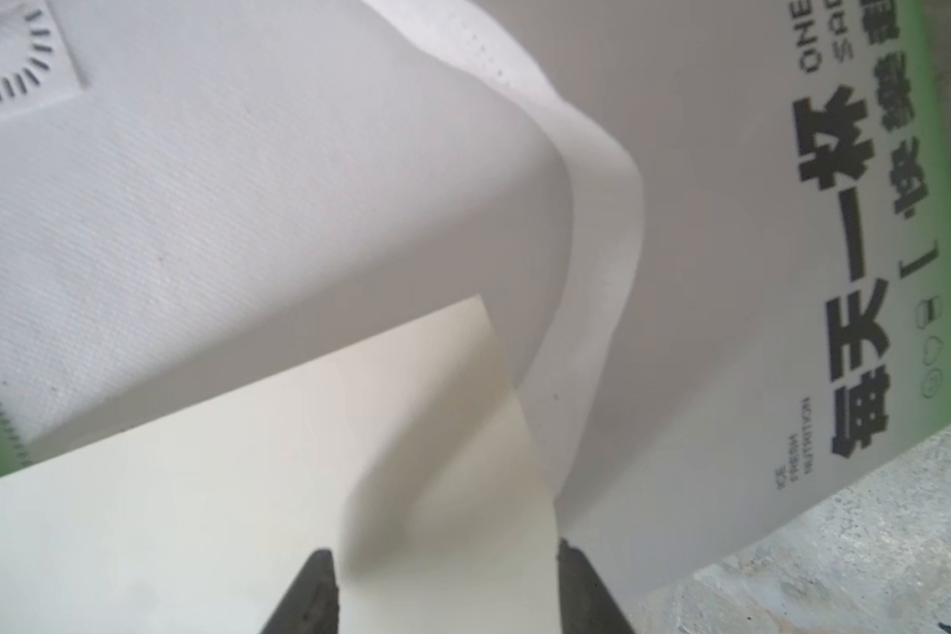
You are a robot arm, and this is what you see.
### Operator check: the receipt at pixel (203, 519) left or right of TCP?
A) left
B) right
A

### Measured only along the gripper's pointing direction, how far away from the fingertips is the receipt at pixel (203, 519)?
1.5 cm

